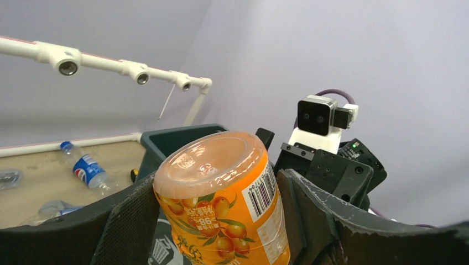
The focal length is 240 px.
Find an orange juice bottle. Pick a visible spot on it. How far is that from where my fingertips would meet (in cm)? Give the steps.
Where the fingertips would meet: pixel (225, 173), depth ~ 14.8 cm
Orange juice bottle: pixel (217, 193), depth ~ 10.1 cm
Ahead = object depth - fingertip depth = 10.1 - 14.8 = -4.7 cm
Right of the fingertips ~ -0.1 cm
Down from the fingertips ~ 0.1 cm
Total distance = sqrt(ahead**2 + right**2 + down**2) = sqrt((-4.7)**2 + (-0.1)**2 + 0.1**2) = 4.7 cm
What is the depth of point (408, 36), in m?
0.607
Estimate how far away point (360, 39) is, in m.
0.660
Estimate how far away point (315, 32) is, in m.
0.715
